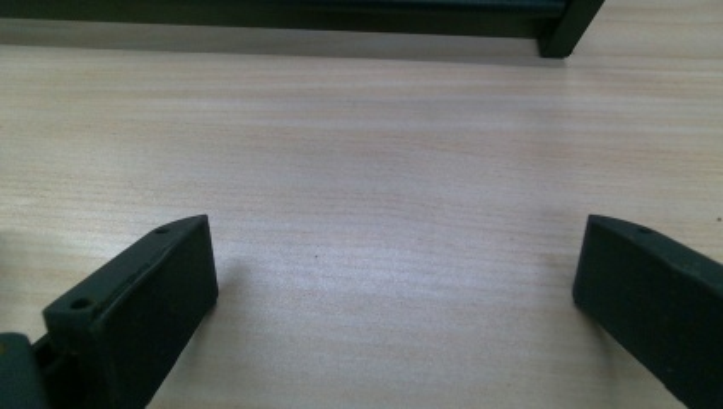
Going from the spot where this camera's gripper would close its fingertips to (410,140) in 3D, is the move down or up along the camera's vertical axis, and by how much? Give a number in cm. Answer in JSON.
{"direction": "up", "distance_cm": 2.7}

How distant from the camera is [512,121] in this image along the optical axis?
12.5 centimetres

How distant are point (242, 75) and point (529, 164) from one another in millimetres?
104

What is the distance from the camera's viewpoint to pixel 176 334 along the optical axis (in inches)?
2.78

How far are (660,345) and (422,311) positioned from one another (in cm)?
4.9

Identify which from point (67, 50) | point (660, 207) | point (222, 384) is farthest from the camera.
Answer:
point (67, 50)

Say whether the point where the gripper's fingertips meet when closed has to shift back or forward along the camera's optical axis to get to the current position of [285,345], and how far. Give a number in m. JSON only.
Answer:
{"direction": "back", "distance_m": 0.019}

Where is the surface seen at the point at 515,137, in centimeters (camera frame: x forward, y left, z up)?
(12.2, -5.1, 2.2)

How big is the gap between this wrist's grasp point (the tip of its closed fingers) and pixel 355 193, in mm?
14

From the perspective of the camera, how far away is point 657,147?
0.397 ft

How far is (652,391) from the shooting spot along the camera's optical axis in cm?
8.5

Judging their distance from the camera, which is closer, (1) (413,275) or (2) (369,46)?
(1) (413,275)

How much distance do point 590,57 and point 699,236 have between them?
0.07 metres

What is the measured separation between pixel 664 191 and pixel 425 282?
0.266ft

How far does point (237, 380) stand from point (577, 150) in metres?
0.12

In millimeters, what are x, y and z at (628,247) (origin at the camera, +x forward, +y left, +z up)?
(71, -51, -8)

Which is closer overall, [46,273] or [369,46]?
[46,273]

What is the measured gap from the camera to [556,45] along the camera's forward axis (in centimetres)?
13.0

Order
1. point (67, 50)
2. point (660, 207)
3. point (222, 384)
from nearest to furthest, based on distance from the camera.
point (222, 384) → point (660, 207) → point (67, 50)

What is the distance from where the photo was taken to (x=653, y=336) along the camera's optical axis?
0.221 feet

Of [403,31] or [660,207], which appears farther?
[403,31]

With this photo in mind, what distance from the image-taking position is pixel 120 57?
139 millimetres

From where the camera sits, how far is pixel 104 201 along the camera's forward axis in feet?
0.37

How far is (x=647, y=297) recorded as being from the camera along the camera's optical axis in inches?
2.67

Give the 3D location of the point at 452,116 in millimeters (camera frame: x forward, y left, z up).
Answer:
(126, -31, 30)

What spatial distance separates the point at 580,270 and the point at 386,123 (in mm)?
72

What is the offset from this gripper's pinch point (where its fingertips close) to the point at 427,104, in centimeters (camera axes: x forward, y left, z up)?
(1.6, -1.4, 4.1)
